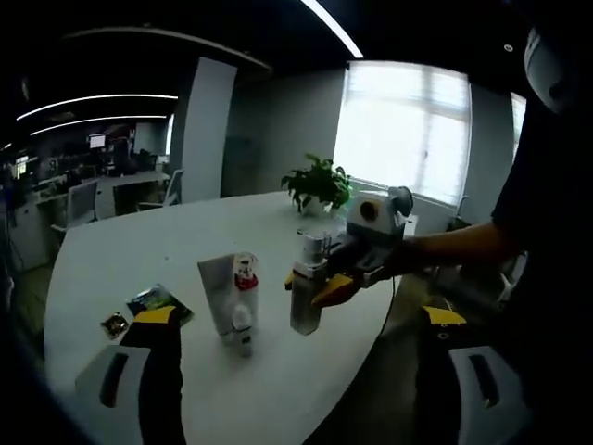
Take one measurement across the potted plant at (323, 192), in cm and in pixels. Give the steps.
Real size ≈ 32.1 cm
Opposite edges: (301, 170), (339, 208)
Size in the image = √((339 - 301)² + (208 - 170)²) = 54 px
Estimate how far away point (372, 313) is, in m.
0.43
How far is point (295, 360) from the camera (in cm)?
29.1
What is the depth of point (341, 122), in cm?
243.7
